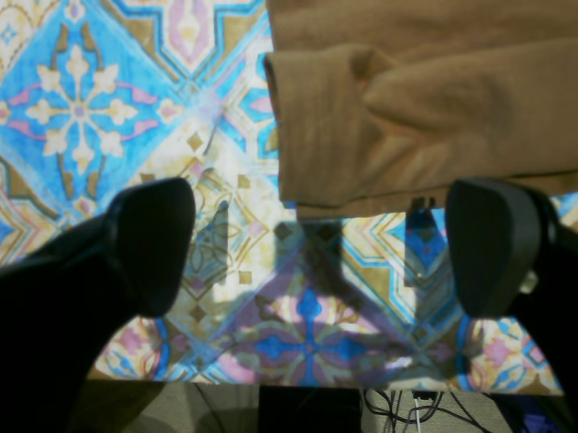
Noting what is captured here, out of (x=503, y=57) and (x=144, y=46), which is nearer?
(x=503, y=57)

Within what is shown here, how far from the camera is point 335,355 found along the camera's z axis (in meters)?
0.18

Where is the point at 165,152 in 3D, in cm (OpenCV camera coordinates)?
(-6.4, -3.4, 18.2)

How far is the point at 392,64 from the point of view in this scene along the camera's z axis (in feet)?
0.50

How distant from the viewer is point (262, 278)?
179 millimetres

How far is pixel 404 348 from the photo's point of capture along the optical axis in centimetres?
16.8

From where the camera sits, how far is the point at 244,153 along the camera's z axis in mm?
174

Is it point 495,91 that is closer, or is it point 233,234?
point 495,91

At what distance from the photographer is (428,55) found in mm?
152

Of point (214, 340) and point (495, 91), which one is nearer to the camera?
point (495, 91)

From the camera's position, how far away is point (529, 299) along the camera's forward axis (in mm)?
64

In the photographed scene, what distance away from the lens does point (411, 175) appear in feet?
0.51

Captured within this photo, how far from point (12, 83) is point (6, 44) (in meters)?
0.02

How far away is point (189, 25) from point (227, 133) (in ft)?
0.19

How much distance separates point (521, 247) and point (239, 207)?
139 mm

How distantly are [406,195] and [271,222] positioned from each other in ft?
0.23

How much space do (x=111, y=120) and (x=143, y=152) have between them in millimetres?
24

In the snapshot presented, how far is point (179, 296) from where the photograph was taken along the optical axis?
0.619ft

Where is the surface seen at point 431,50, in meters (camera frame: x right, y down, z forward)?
(0.070, -0.081, 0.152)

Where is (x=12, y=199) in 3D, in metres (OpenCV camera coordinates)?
(-0.152, -0.009, 0.202)

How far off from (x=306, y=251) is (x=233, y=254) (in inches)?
1.55
